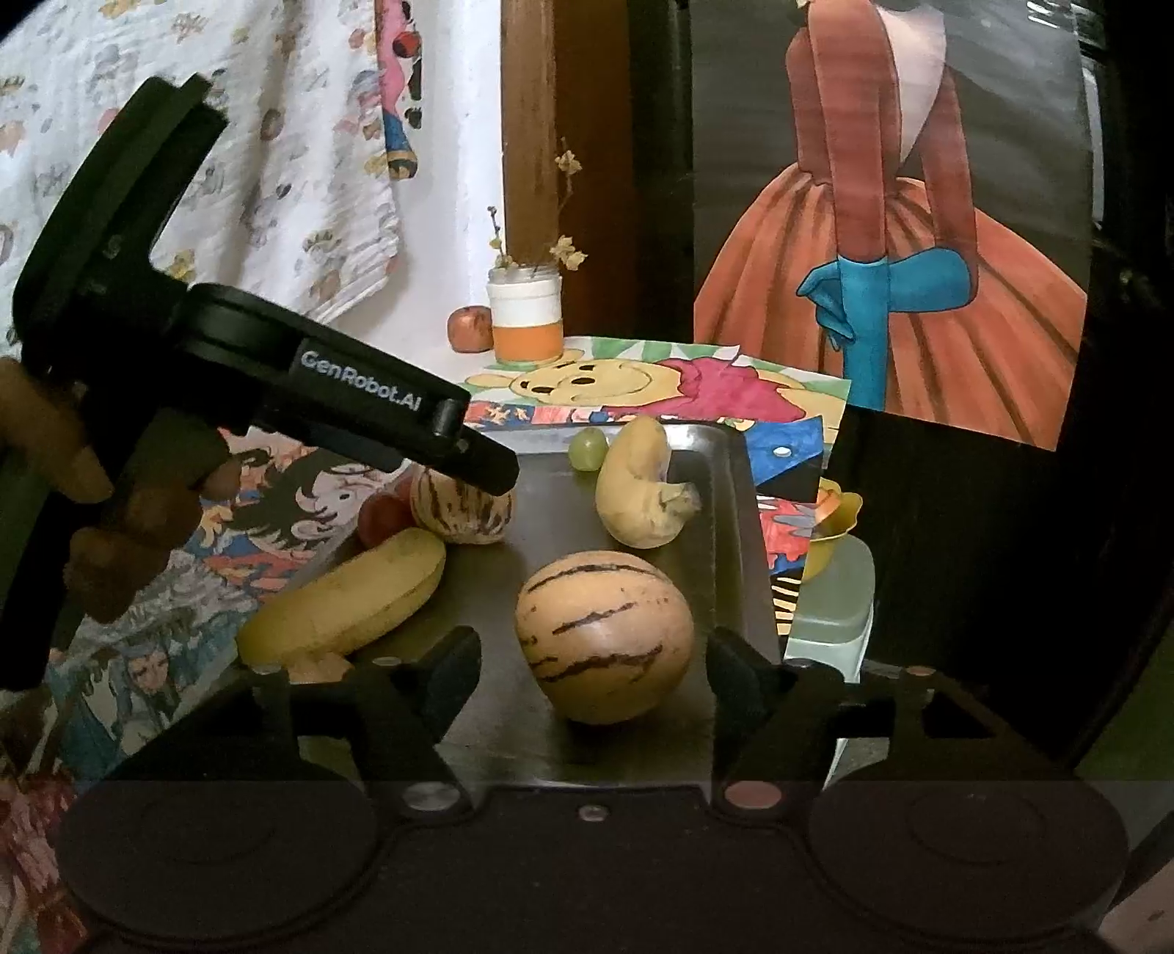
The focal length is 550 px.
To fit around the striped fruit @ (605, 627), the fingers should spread 4.6 cm.
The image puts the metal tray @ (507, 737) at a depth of 16.1 cm.
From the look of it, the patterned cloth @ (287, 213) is 42.1 cm from the camera.
